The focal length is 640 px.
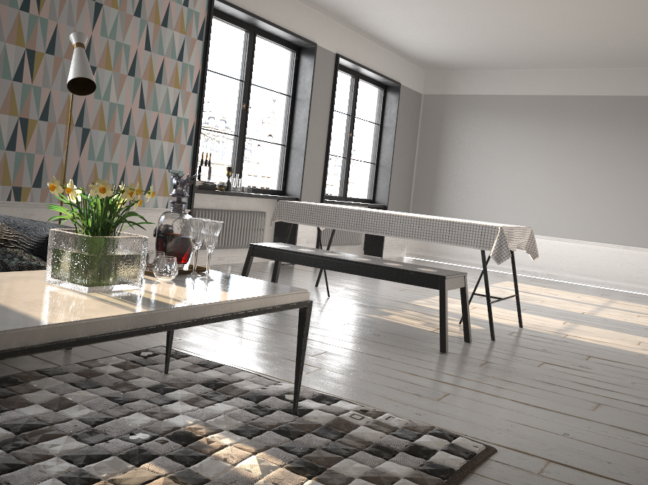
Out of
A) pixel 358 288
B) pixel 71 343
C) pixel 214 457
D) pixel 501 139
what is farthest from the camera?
pixel 501 139

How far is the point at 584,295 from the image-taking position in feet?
24.7

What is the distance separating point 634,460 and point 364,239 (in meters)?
7.24

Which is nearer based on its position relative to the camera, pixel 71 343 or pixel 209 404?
pixel 71 343

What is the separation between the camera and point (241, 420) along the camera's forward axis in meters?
2.39

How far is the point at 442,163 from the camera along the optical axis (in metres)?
9.90

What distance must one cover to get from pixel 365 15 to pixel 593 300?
4.17 meters

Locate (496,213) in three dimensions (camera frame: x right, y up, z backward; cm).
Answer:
(258, 44, -947)

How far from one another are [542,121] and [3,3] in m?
7.20

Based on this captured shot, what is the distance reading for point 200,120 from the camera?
5.90m

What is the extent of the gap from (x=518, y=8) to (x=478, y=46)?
1.71 m

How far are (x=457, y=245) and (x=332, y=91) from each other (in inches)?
155

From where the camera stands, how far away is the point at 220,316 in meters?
2.02

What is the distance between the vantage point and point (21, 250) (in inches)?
120

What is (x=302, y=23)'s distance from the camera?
23.3 ft

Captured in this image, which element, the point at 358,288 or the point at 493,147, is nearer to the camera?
the point at 358,288

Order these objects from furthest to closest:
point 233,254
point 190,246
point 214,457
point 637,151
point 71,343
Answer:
point 637,151, point 233,254, point 190,246, point 214,457, point 71,343

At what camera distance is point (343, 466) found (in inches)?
81.3

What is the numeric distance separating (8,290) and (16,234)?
4.56 feet

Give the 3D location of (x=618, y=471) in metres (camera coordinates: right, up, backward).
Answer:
(1.05, -0.82, -2.32)

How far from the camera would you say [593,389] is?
3.39 m

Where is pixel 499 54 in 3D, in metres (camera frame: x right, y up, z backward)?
(2.39, 2.55, -8.48)

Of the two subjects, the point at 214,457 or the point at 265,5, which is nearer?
the point at 214,457
